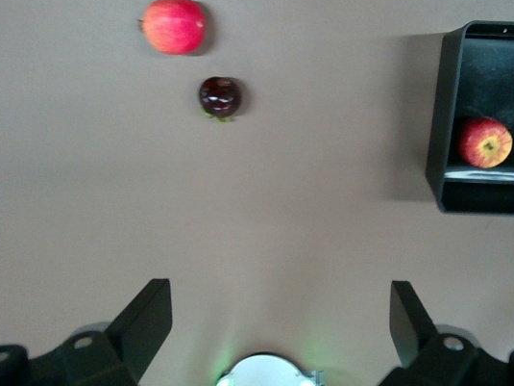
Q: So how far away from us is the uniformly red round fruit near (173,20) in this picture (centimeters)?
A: 46.9 centimeters from the camera.
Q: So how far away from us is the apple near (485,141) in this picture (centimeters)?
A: 49.9 centimeters from the camera.
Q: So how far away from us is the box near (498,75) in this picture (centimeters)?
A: 53.6 centimeters from the camera.
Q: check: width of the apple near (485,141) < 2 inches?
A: no
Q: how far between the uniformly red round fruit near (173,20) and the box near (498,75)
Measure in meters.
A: They're about 0.455 meters apart.
